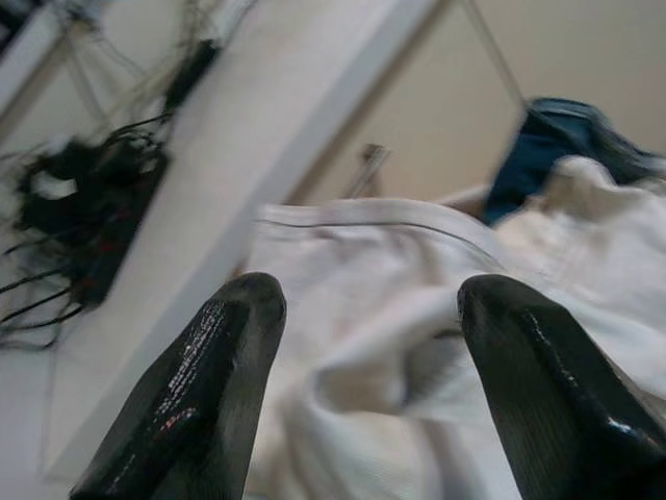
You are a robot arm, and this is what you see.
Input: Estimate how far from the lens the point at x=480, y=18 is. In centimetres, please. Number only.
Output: 42.7
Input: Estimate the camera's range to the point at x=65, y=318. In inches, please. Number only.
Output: 20.6
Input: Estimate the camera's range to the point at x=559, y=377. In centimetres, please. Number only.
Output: 6.2
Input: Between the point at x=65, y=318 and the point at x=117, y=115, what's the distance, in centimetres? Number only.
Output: 45.9
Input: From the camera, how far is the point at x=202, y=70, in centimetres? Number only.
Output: 77.0
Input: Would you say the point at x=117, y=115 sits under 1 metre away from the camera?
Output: Yes
